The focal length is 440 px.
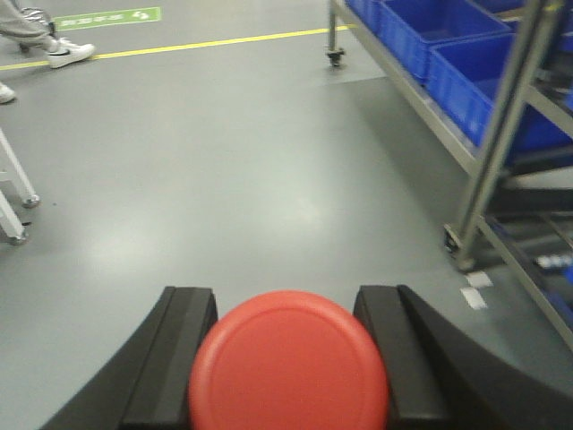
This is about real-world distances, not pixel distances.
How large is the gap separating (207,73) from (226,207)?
1.128m

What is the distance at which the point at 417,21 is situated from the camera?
186.6 centimetres

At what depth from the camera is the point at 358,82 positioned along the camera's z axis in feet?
7.811

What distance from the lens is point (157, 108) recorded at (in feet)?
7.399

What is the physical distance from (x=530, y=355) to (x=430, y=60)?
3.080 feet

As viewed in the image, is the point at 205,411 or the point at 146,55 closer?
the point at 205,411

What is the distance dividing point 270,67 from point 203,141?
76.3 cm

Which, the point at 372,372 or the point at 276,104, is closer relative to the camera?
the point at 372,372

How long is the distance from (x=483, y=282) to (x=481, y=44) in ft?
2.548

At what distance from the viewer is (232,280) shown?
1.445 meters

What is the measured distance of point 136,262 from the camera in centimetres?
151.9

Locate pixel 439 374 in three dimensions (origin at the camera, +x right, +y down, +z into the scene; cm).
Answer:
(3.1, 3.5, 9.0)

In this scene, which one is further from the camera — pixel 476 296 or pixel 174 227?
pixel 174 227

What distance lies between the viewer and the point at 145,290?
1.432m

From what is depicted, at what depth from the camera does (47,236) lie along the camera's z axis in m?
1.630

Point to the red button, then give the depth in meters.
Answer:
[288,362], 0.094 meters

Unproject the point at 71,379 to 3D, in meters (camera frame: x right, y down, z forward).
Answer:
(-0.586, 0.489, 1.225)

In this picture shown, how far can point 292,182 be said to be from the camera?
70.86 inches
